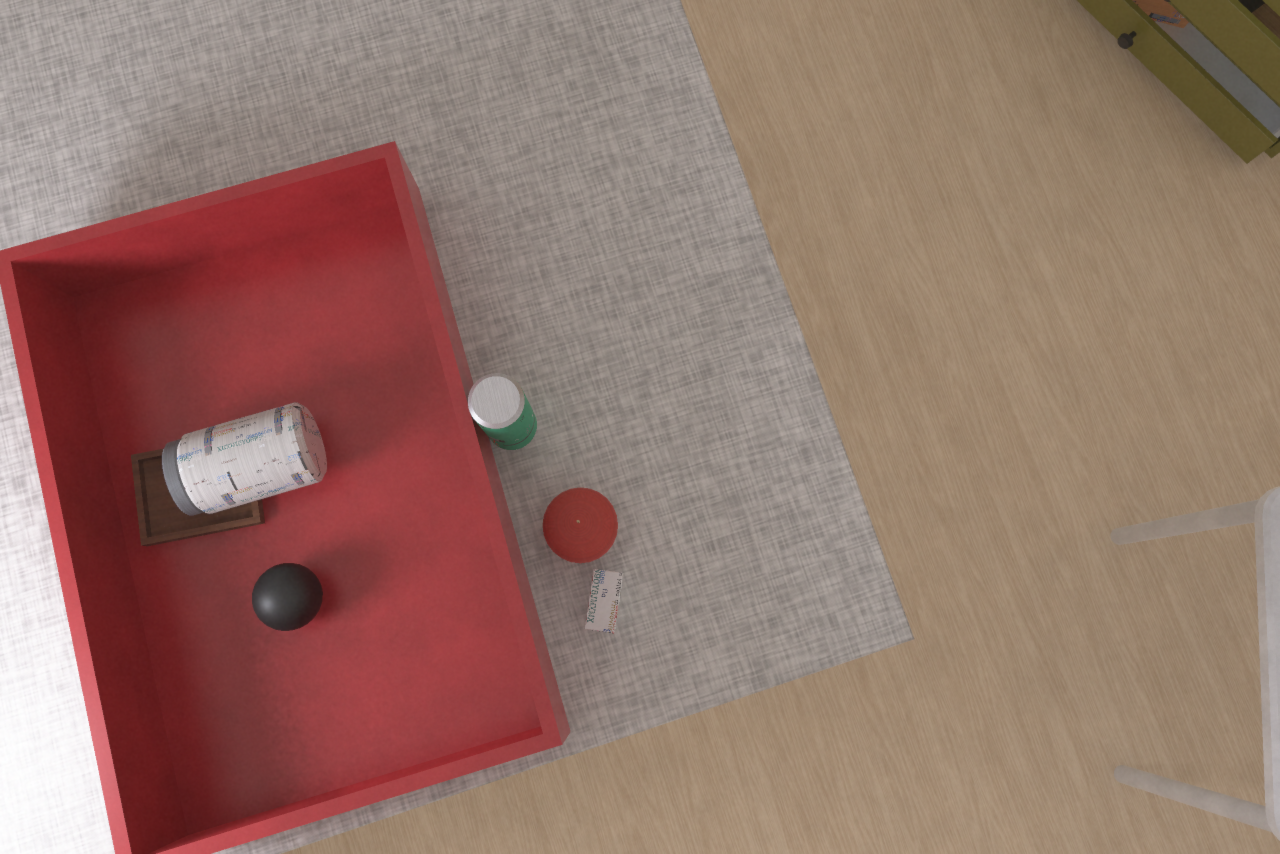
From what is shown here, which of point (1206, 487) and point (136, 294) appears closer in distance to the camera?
point (136, 294)

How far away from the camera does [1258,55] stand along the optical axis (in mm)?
1664

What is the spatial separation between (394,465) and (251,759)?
1.057ft

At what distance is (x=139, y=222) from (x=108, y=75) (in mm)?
272

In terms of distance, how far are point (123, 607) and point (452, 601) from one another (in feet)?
1.050

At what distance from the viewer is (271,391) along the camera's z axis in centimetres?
113.8

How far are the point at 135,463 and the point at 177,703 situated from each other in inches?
9.74

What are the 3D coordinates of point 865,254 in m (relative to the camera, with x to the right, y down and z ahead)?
(0.393, -0.301, 1.881)

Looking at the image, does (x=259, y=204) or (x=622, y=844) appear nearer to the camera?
(x=259, y=204)

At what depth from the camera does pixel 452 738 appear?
1074 mm

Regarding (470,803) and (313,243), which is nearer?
(313,243)

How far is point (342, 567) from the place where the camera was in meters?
1.105

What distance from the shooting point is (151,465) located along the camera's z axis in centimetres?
112.0

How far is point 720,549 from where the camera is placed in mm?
1111

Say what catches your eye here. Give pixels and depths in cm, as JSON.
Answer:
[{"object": "jar", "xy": [244, 460], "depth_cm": 103.8}, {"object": "can", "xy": [502, 411], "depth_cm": 100.1}]

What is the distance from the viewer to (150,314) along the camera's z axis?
115.3 cm

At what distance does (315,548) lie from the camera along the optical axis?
1.108m

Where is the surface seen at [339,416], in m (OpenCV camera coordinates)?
(-0.316, -0.011, 1.133)
